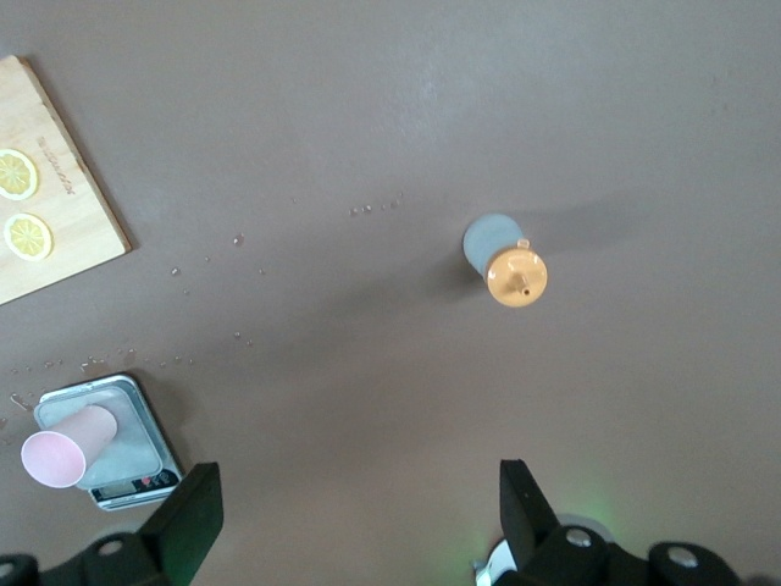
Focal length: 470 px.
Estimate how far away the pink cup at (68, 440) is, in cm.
57.9
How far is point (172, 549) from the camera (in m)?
0.116
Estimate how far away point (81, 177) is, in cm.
55.6
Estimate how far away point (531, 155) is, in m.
0.535
